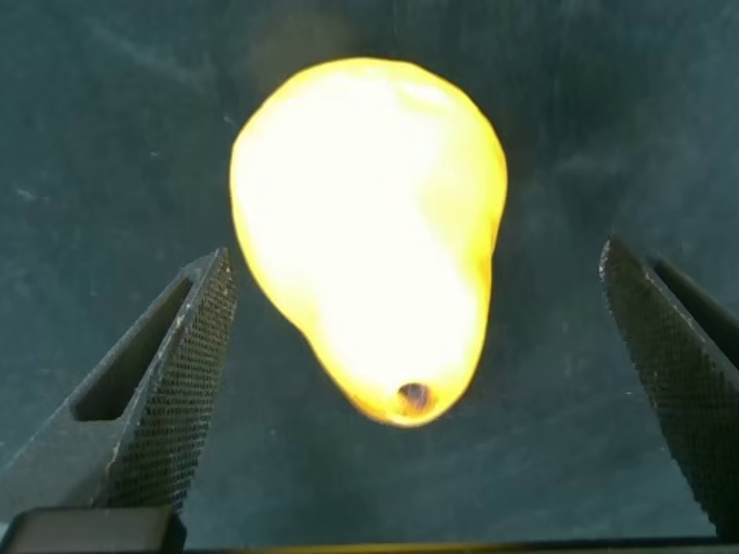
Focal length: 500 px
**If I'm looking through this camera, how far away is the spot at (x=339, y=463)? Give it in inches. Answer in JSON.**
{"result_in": 7.7}

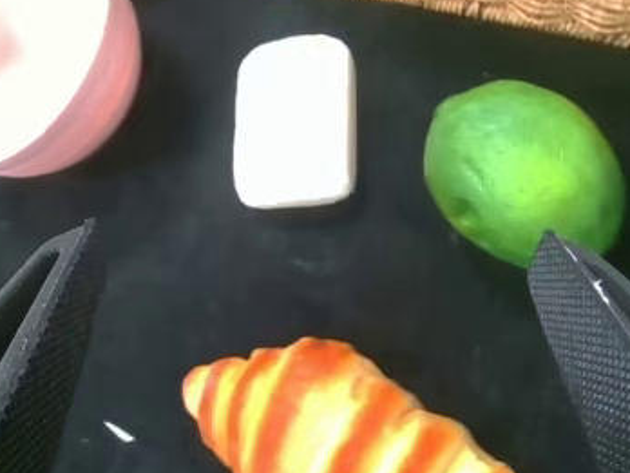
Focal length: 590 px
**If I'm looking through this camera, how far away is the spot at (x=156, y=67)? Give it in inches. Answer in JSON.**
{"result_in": 14.2}

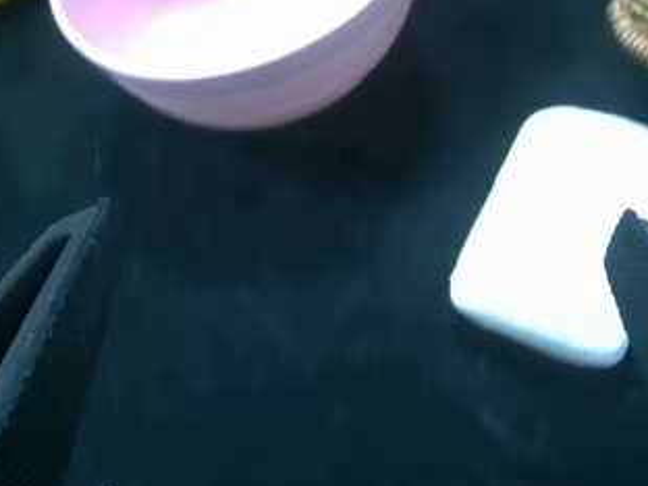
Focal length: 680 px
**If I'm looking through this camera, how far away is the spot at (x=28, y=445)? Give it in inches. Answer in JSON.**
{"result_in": 3.4}

